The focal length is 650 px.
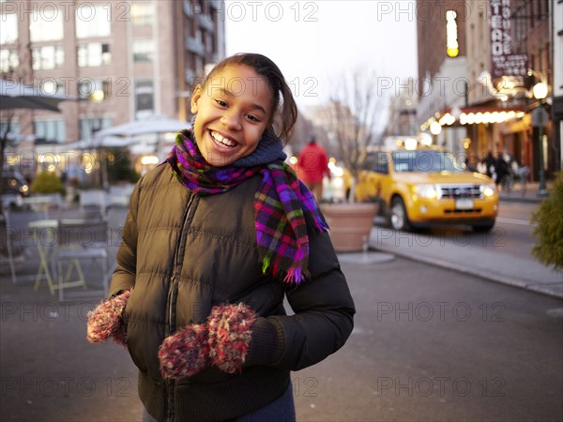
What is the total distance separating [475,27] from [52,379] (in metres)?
24.0

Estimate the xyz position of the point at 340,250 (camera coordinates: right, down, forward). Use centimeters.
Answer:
(100, 68, 1111)

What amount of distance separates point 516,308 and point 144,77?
168 feet

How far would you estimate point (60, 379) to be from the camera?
486 centimetres

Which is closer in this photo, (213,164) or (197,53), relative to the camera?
(213,164)

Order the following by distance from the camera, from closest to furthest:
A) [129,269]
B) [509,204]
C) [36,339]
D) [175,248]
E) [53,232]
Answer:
1. [175,248]
2. [129,269]
3. [36,339]
4. [53,232]
5. [509,204]

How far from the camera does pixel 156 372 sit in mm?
1783

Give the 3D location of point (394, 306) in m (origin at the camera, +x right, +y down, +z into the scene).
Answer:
(1.22, 1.03, 7.04)

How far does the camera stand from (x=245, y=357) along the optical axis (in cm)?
159

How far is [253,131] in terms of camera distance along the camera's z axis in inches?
71.3

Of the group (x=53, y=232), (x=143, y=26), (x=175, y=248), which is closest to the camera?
(x=175, y=248)

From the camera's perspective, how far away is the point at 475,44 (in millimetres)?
28172

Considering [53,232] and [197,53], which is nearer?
[53,232]

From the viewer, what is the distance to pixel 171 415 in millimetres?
1792

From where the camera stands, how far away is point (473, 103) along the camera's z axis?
123 feet

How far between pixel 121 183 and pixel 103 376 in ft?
86.3

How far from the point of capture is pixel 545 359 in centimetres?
505

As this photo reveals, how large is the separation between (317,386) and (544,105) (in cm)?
2747

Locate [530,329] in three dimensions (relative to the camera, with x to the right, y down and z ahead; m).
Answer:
(2.27, 1.08, 5.94)

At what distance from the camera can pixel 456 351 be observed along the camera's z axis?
5.35 metres

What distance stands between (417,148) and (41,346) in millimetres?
11640

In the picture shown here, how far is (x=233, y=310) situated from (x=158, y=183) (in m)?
0.55

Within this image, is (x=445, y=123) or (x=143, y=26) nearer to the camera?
(x=445, y=123)
